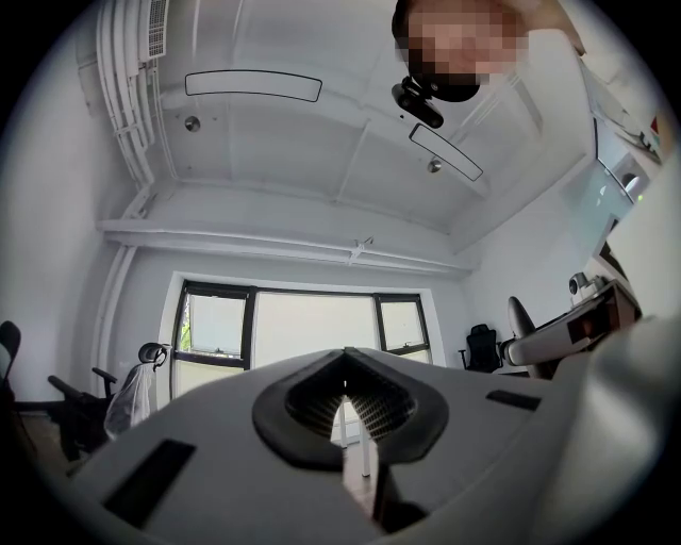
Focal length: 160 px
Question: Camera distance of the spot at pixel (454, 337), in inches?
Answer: 86.6 in

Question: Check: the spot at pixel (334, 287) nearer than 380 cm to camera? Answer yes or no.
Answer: Yes

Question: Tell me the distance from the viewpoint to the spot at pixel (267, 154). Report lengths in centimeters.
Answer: 172.3 cm

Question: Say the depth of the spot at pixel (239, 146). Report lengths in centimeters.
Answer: 153.8 cm

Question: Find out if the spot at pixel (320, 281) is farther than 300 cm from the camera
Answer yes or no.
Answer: No

